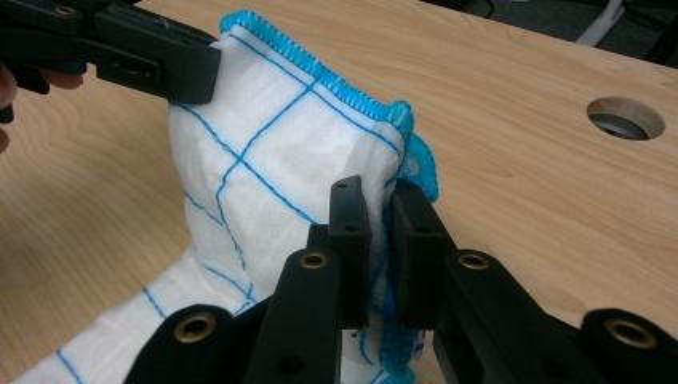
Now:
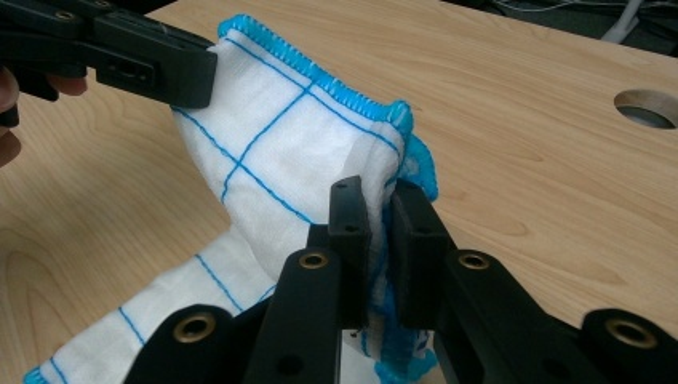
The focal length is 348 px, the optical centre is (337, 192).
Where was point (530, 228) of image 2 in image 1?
[495, 251]
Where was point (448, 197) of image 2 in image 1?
hidden
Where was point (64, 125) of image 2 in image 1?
[15, 140]
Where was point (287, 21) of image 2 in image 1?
hidden
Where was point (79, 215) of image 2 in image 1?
[25, 241]
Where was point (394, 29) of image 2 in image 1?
[366, 31]
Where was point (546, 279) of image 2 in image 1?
hidden
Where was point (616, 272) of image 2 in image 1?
[580, 299]
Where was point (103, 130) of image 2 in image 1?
[57, 145]
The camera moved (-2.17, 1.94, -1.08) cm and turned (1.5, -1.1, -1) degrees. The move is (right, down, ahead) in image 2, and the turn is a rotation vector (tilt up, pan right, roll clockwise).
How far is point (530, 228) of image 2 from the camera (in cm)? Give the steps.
Match in image 1: (495, 251)
Lens distortion: small
With the camera's turn undone = (495, 251) rotated by (-1.5, 1.1, 1) degrees = (503, 264)
Shift in y = 264 - 228 = 36 px
Pixels from centre = 264 - 192 = 72 px
Depth = (focal length * move down - pixels from centre * move ahead) / shift = (348 * 1.94 - 72 * (-1.08)) / 36 = (675.12 - (-77.76)) / 36 = 752.88 / 36 = 20.9 cm
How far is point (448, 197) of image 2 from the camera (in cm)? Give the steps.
Match in image 1: hidden, so can't triangulate
Depth by eye: about 22.8 cm
